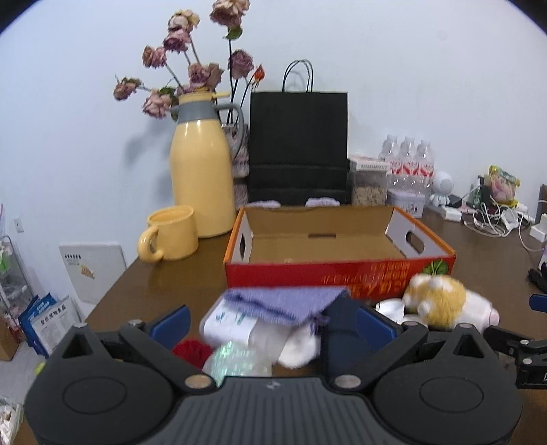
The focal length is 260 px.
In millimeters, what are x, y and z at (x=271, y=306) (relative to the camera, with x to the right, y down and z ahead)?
(-2, 53, 222)

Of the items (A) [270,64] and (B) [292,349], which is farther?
(A) [270,64]

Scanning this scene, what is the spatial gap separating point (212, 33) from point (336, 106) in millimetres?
454

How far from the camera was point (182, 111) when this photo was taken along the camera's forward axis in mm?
453

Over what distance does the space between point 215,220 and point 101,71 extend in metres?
0.755

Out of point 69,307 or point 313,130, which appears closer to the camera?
point 313,130

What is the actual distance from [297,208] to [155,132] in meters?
0.559

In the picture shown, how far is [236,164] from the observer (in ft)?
2.077

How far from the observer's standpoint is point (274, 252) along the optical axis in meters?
0.476

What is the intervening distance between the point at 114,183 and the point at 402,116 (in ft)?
3.307

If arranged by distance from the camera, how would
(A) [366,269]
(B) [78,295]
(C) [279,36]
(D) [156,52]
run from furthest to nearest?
(B) [78,295] → (C) [279,36] → (D) [156,52] → (A) [366,269]

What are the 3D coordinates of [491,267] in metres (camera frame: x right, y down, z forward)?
(0.460, 0.043, 0.390)

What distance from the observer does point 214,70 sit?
1.491 feet

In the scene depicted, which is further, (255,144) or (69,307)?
(69,307)

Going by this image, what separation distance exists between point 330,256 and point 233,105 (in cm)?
36.7

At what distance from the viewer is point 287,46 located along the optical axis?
1.879 ft

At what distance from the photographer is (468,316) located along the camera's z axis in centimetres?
21.6

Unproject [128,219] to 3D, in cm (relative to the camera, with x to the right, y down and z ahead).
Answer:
(-54.3, -10.1, 83.6)

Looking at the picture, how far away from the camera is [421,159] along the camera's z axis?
665mm

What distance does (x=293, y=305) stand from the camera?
234mm

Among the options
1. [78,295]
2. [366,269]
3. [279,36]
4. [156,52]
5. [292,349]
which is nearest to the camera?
[292,349]

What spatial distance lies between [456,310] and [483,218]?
63.4 cm

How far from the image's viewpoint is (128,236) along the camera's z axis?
86.7 centimetres
